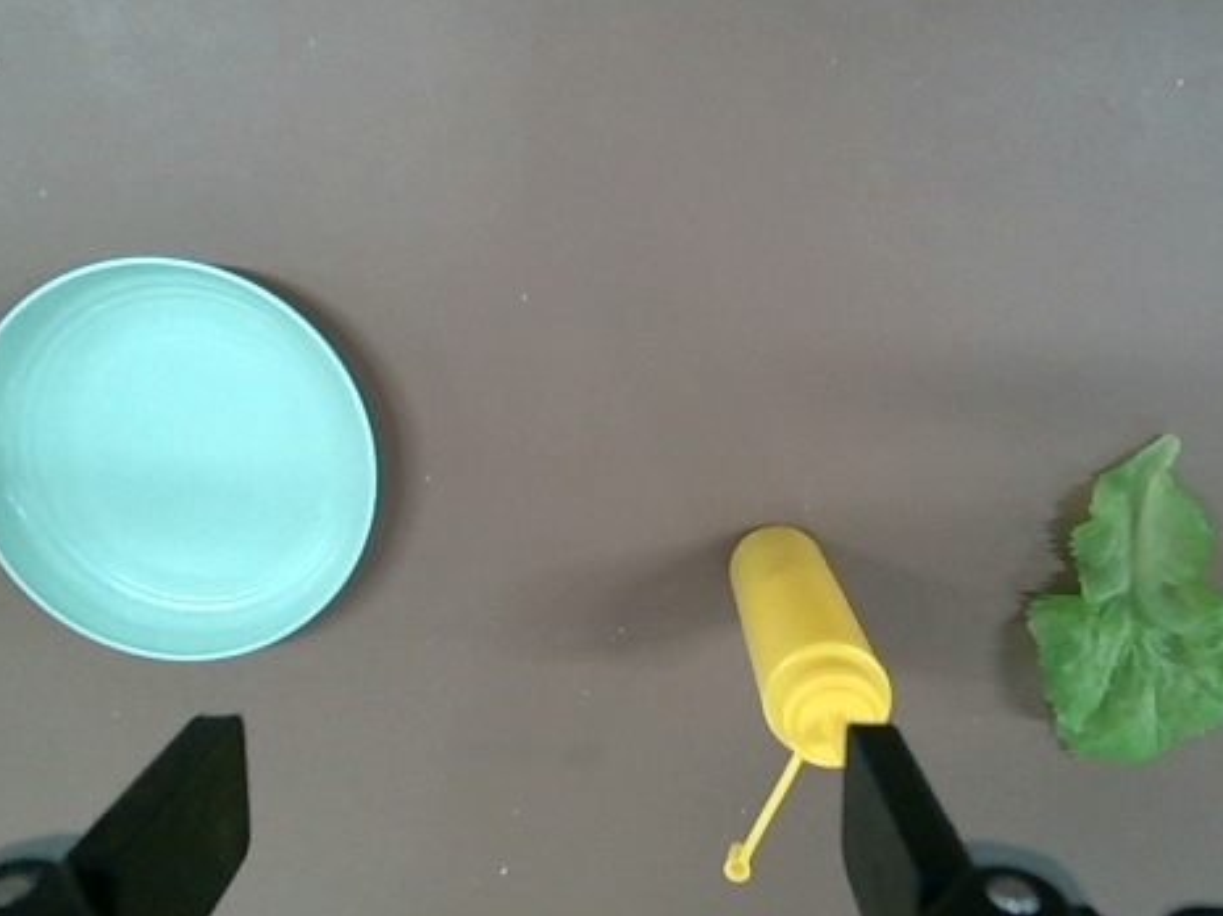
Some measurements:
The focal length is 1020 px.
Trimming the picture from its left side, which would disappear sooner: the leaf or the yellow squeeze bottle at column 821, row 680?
The yellow squeeze bottle.

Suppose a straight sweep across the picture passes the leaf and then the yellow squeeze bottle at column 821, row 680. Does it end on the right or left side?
Left.

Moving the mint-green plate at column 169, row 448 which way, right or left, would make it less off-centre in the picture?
Right.

